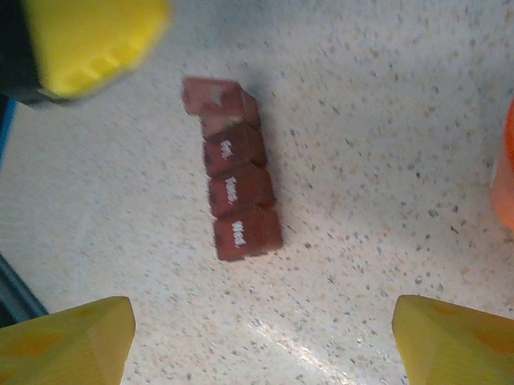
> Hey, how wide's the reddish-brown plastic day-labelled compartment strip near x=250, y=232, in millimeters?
27 mm.
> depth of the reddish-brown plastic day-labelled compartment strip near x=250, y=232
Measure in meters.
0.190 m.
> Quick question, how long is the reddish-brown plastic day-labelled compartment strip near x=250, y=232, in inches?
1.7 in.
